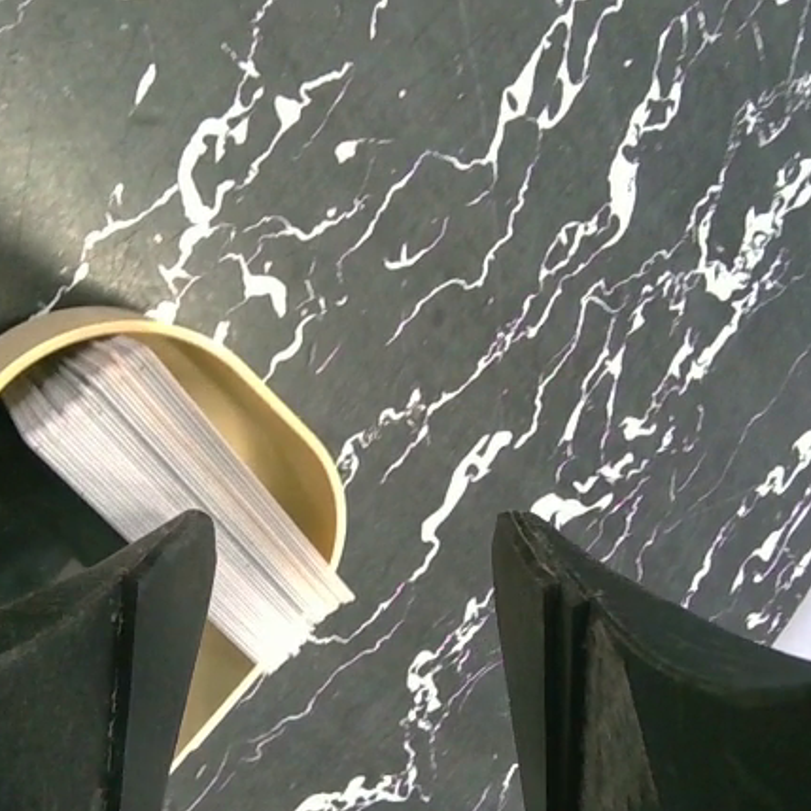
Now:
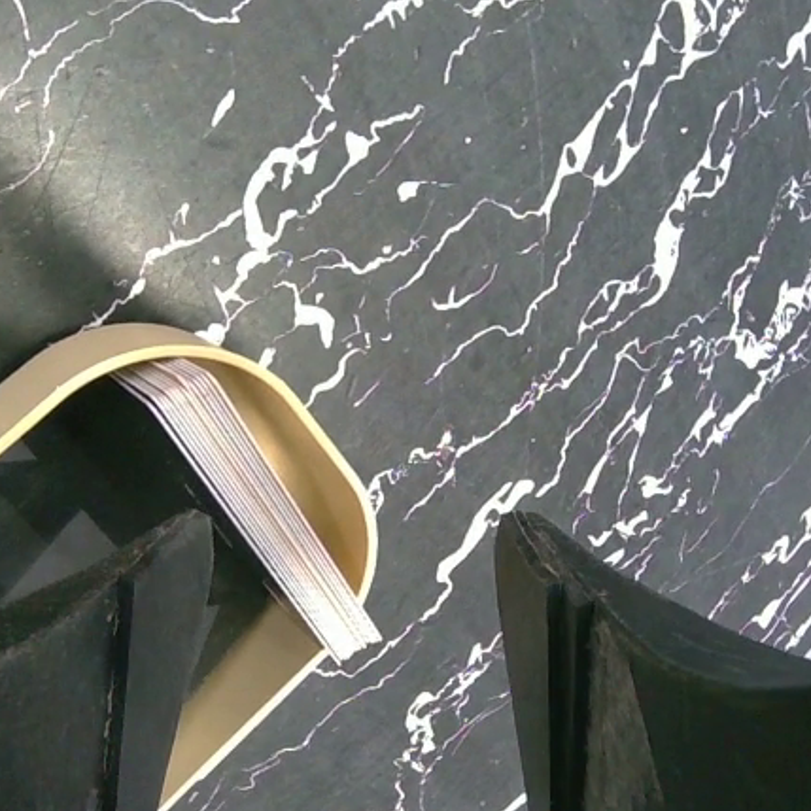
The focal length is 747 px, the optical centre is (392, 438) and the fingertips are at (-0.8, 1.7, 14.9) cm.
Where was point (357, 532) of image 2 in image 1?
[327, 502]
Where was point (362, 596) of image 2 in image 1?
[333, 564]
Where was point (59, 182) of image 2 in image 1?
out of view
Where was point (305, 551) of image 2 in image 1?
[266, 519]
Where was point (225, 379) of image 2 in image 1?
[176, 355]
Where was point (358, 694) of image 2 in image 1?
[355, 658]
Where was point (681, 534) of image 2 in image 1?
[670, 472]
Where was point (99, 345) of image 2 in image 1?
[40, 330]
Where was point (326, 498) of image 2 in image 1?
[294, 469]
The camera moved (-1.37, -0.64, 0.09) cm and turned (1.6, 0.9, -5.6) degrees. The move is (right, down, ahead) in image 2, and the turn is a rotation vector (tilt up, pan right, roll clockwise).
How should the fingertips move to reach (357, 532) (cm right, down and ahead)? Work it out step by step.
Match in image 1: (327, 502)
Lens distortion: small
Without the rotation = (327, 502) rotated by (-1.6, -0.9, 5.6) degrees = (308, 516)
Shift in x = 308 - 357 = -49 px
Pixels from centre = 308 - 392 = -84 px
Depth = (focal length * move right - pixels from centre * move ahead) / shift = (747 * (-1.37) - (-84) * 0.09) / (-49) = (-1023.39 - (-7.56)) / (-49) = -1015.83 / (-49) = 20.7 cm
Right of the camera = (x - centre x) * depth / focal length = (357 - 392) * 20.7 / 747 = -1.0 cm
Down from the camera = (y - centre y) * depth / focal length = (532 - 438) * 20.7 / 747 = 2.6 cm
From the fingertips = (right, down, depth) - fingertips = (-1.0, 2.6, 20.7) - (-0.8, 1.7, 14.9) = (-0.2, 0.9, 5.8) cm
Between the fingers? no
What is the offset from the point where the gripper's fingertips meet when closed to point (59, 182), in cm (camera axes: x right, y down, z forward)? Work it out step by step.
Match in image 1: out of view, so can't triangulate
Depth by eye: about 17.3 cm
Right of the camera = (x - centre x) * depth / focal length = (59 - 392) * 17.3 / 747 = -7.7 cm
Down from the camera = (y - centre y) * depth / focal length = (182 - 438) * 17.3 / 747 = -5.9 cm
From the fingertips = (right, down, depth) - fingertips = (-7.7, -5.9, 17.3) - (-0.8, 1.7, 14.9) = (-6.9, -7.6, 2.4) cm
Between the fingers? no
